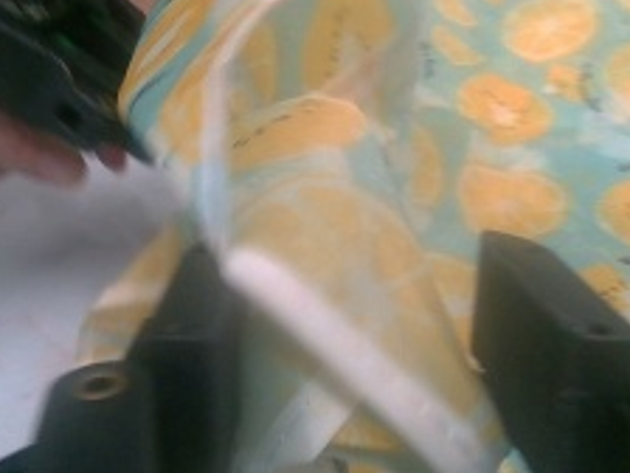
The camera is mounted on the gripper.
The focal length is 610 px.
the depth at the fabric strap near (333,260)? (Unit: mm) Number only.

90

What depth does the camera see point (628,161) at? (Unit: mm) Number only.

262

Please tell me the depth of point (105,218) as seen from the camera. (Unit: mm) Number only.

310

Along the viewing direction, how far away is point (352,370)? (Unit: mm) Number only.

81

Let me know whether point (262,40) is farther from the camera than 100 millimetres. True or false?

True.

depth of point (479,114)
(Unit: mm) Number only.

299

